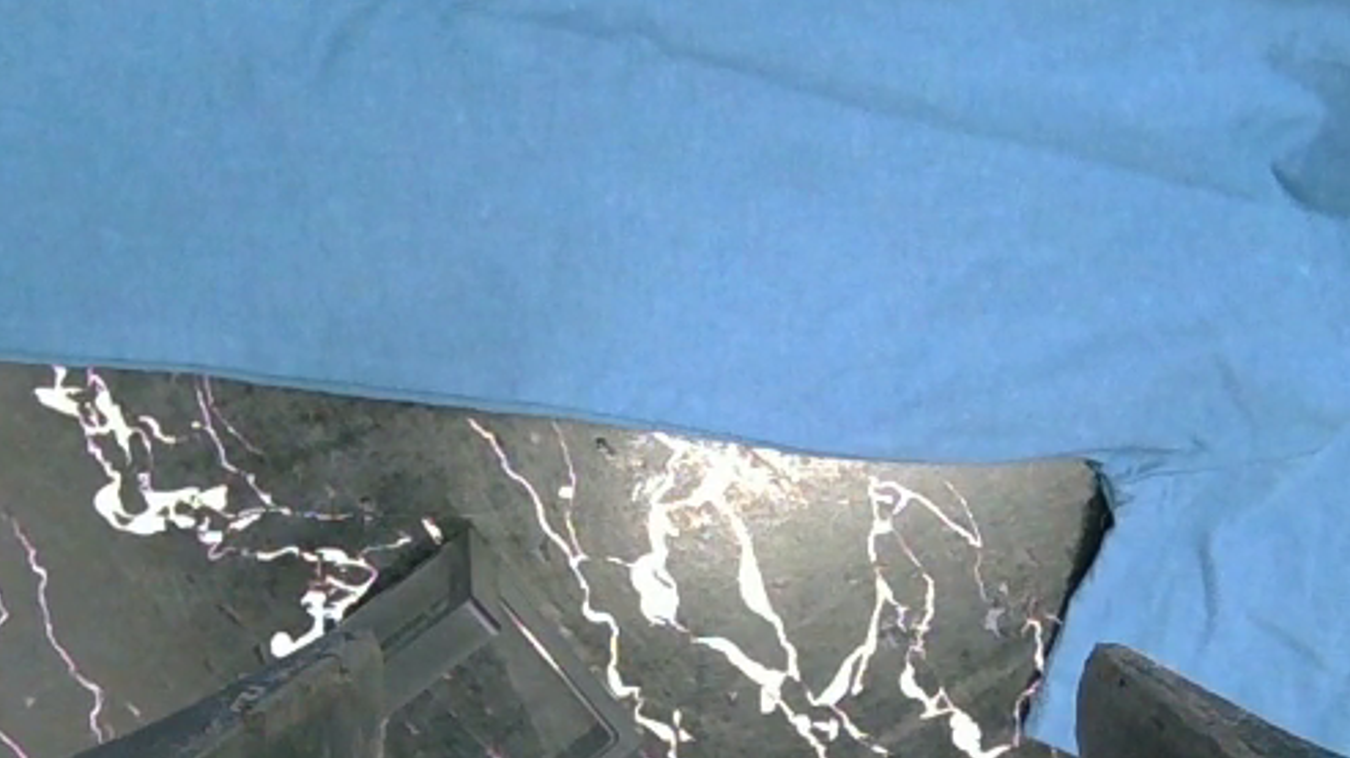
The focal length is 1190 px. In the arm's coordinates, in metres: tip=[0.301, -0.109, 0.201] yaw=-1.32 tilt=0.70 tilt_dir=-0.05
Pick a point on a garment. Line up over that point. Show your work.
Garment: at (1228, 176)
Spot straight below the gripper: (571, 456)
Error right in the picture ≈ 0.192 m
Error up in the picture ≈ 0.078 m
Picture right, in the arm's axes = (cos(yaw), sin(yaw)) = (cos(-1.32), sin(-1.32)) = (0.248, -0.969)
Picture up, in the arm's axes = (-sin(yaw), cos(yaw)) = (0.969, 0.248)
Move = error right × picture right + error up × picture up = 0.192 × (0.248, -0.969) + 0.078 × (0.969, 0.248) = (0.123, -0.167) m
Goal = tip + move = (0.301, -0.109) + (0.123, -0.167) = (0.424, -0.276) m
Distance to move = √(0.123² + (-0.167)²) = 0.207 m
Lined up to begin with (within 0.02 m)? 0.207 ≥ 0.02, so no
